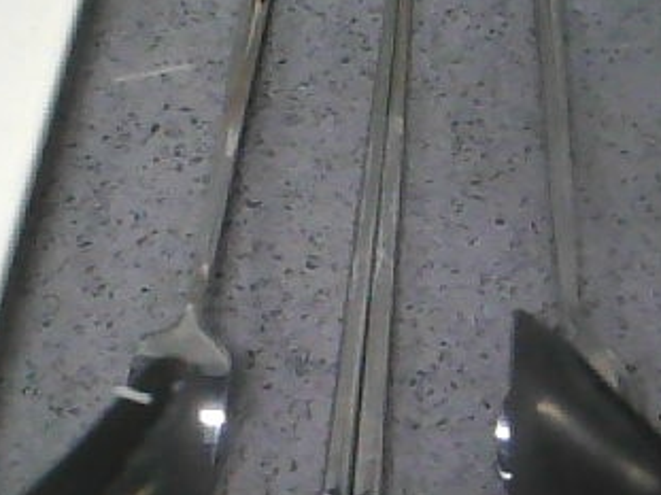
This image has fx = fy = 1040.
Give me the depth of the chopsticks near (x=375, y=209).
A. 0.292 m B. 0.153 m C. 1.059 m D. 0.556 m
A.

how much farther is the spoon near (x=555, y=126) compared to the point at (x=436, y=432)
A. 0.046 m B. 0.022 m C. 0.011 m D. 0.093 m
A.

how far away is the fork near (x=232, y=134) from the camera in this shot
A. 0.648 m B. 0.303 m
B.

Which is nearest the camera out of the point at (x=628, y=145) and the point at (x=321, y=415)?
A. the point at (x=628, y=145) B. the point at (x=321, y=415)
B.

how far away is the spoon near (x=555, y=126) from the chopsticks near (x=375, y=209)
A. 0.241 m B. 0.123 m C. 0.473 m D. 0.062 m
D.

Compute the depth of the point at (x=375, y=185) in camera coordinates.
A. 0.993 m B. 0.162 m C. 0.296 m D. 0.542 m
C.

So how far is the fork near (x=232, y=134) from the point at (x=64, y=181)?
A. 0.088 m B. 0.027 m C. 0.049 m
C.

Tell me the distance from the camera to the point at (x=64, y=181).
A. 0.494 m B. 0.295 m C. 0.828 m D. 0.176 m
B.

